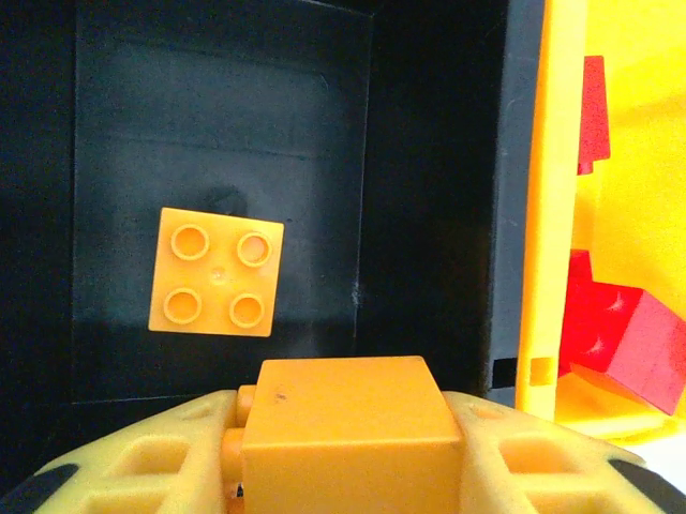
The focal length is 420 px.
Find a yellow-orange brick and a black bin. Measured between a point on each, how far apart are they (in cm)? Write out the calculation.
Yellow-orange brick: pixel (343, 427), depth ≈ 7.0 cm
Black bin: pixel (214, 107), depth ≈ 14.2 cm
Gap in the image plane ≈ 9.0 cm
Depth gap = 14.2 - 7.0 = 7.2 cm
Total distance = sqrt(gap in the image plane^2 + depth gap^2) = sqrt(9.0^2 + 7.2^2) = 11.5 cm
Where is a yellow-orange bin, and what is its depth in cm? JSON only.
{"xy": [547, 214], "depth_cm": 9.3}
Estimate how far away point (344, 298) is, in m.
0.16
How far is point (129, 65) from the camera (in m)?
0.13
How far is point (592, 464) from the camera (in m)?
0.06
